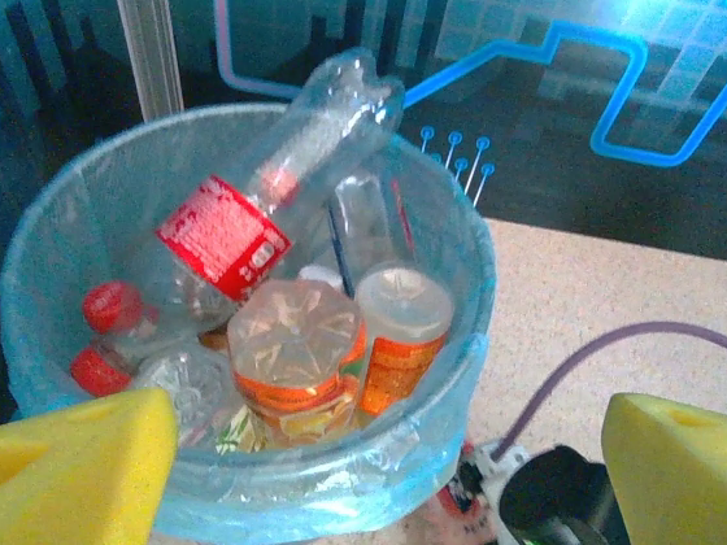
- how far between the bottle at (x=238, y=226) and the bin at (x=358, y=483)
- 13.9 cm.
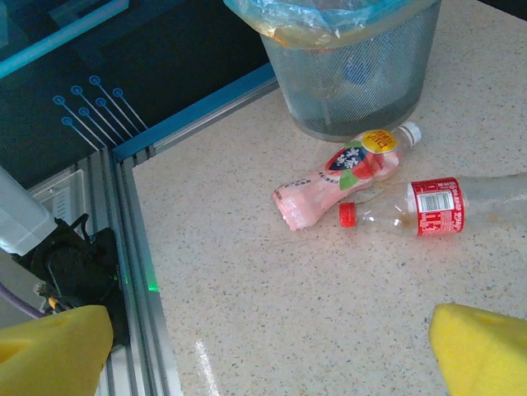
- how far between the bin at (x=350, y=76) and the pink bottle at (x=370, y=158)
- 10.1 cm.
